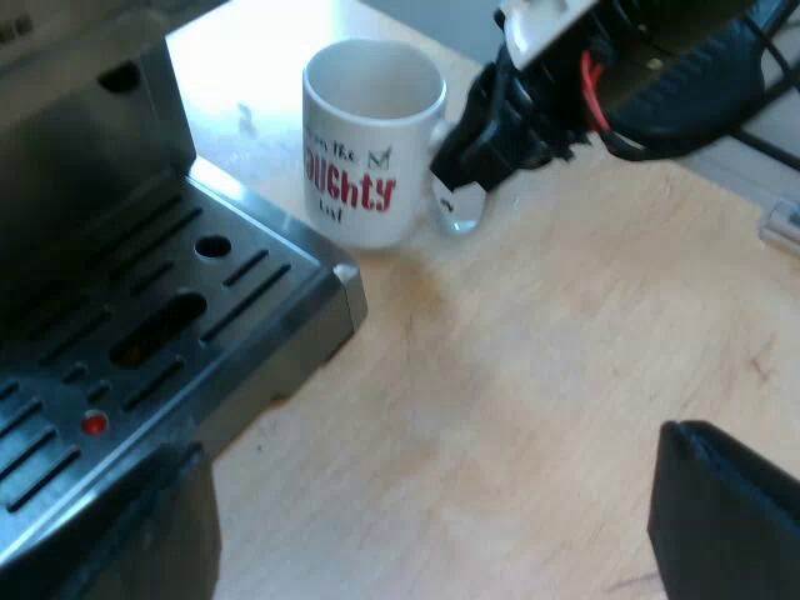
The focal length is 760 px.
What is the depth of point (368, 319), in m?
0.466
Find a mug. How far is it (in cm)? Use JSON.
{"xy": [373, 136], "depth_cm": 39.9}
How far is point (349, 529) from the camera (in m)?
0.384
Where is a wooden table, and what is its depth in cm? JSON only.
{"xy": [563, 364], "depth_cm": 46.6}
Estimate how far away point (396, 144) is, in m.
0.406
